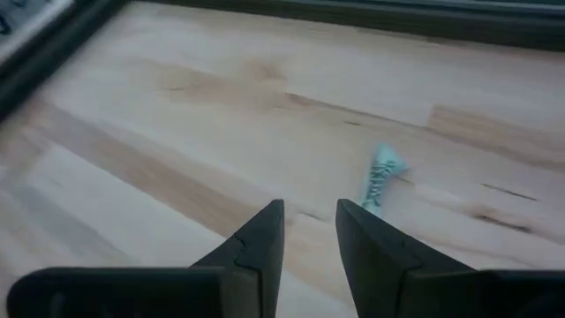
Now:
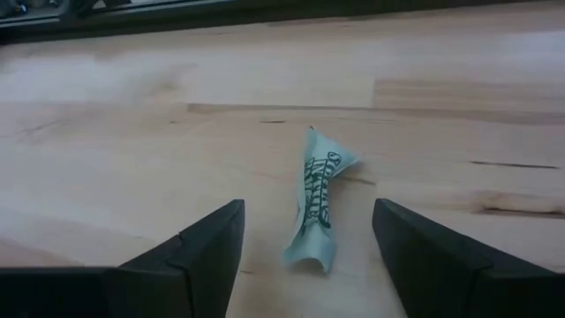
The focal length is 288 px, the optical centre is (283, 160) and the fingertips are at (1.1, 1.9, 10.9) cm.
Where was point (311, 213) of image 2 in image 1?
[370, 196]
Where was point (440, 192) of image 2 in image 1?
[454, 199]
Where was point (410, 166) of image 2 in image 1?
[440, 178]
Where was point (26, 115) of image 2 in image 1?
[167, 75]
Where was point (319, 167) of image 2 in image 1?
[380, 169]
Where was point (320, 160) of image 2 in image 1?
[381, 164]
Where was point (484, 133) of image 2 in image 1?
[498, 167]
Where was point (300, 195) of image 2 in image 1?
[365, 183]
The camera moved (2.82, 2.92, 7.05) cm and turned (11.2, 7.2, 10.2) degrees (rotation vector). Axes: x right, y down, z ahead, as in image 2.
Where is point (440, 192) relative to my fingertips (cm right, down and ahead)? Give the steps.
Match in image 1: (454, 199)
Lens distortion: small
With the camera's turn undone = (454, 199) rotated by (-11.2, -7.2, -10.2) degrees = (422, 226)
Disparity in y = 226 - 192 = 34 px
Pixels from centre = 226 - 160 = 66 px
Depth = (focal length · move down - pixels from centre · move ahead) / disparity = (288 · 2.92 - 66 · 7.05) / 34 = (840.96 - 465.3) / 34 = 375.66 / 34 = 11.0 cm
Right of the camera = (x - centre x) · depth / focal length = (440 - 283) · 11.0 / 288 = 6.0 cm
Down from the camera = (y - centre y) · depth / focal length = (192 - 160) · 11.0 / 288 = 1.2 cm
From the fingertips = (right, down, depth) - fingertips = (6.0, 1.2, 11.0) - (1.1, 1.9, 10.9) = (4.9, -0.7, 0.1) cm
Is that point where the fingertips would close? no
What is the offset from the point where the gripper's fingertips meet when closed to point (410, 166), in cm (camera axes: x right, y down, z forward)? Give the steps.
Match in image 1: (440, 178)
Lens distortion: small
With the camera's turn undone = (440, 178) rotated by (-11.2, -7.2, -10.2) degrees = (404, 209)
Disparity in y = 209 - 166 = 43 px
Pixels from centre = 209 - 160 = 49 px
Depth = (focal length · move down - pixels from centre · move ahead) / disparity = (288 · 2.92 - 49 · 7.05) / 43 = (840.96 - 345.45) / 43 = 495.51 / 43 = 11.5 cm
Right of the camera = (x - centre x) · depth / focal length = (410 - 283) · 11.5 / 288 = 5.1 cm
Down from the camera = (y - centre y) · depth / focal length = (166 - 160) · 11.5 / 288 = 0.2 cm
From the fingertips = (right, down, depth) - fingertips = (5.1, 0.2, 11.5) - (1.1, 1.9, 10.9) = (4.0, -1.7, 0.6) cm
Is that point where the fingertips would close? maybe
